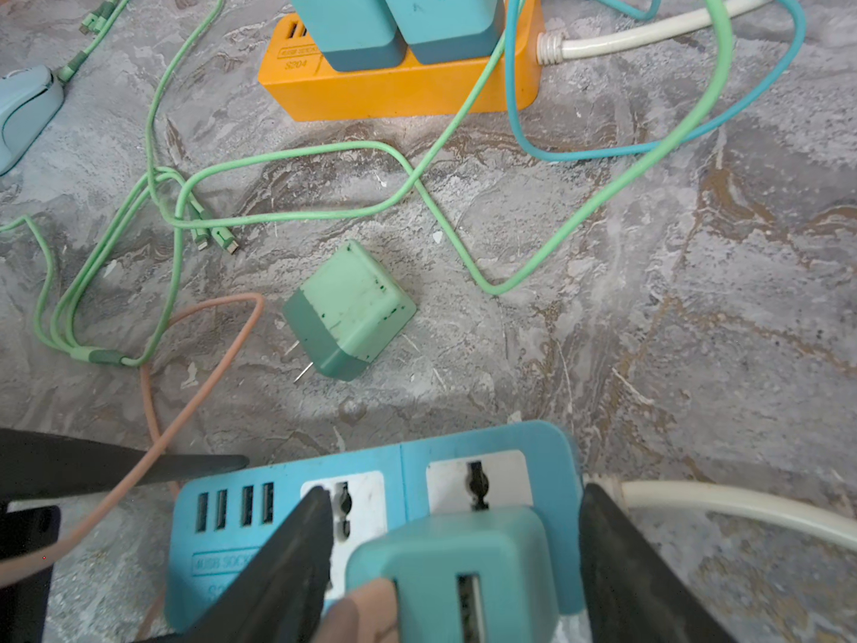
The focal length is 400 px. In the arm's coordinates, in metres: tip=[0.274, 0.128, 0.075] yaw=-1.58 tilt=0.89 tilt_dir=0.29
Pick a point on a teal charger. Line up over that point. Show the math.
Teal charger: pixel (452, 566)
Spot straight below the gripper: (461, 508)
Gap right in the image: about 0.001 m
Gap up in the image: about -0.009 m
Image right, in the arm's axes = (cos(yaw), sin(yaw)) = (cos(-1.58), sin(-1.58)) = (-0.009, -1.000)
Image up, in the arm's axes = (-sin(yaw), cos(yaw)) = (1.000, -0.009)
Move = gap right * image right + gap up * image up = 0.001 * (-0.009, -1.000) + (-0.009) * (1.000, -0.009) = (-0.009, -0.001) m
Target = tip + move = (0.274, 0.128) + (-0.009, -0.001) = (0.265, 0.127) m
Distance to move = sqrt((-0.009)^2 + (-0.001)^2) = 0.009 m
Lined up before the move (within 0.02 m)? 0.009 < 0.02, so yes
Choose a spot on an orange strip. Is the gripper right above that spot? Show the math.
Orange strip: pixel (404, 85)
Spot straight below the gripper: (461, 508)
Gap right in the image: about -0.045 m
Gap up in the image: about 0.174 m
Image right, in the arm's axes = (cos(yaw), sin(yaw)) = (cos(-1.58), sin(-1.58)) = (-0.009, -1.000)
Image up, in the arm's axes = (-sin(yaw), cos(yaw)) = (1.000, -0.009)
Move = gap right * image right + gap up * image up = -0.045 * (-0.009, -1.000) + 0.174 * (1.000, -0.009) = (0.174, 0.043) m
Target = tip + move = (0.274, 0.128) + (0.174, 0.043) = (0.448, 0.171) m
Distance to move = sqrt(0.174^2 + 0.043^2) = 0.179 m
Lined up (within 0.02 m)? 0.179 >= 0.02, so no
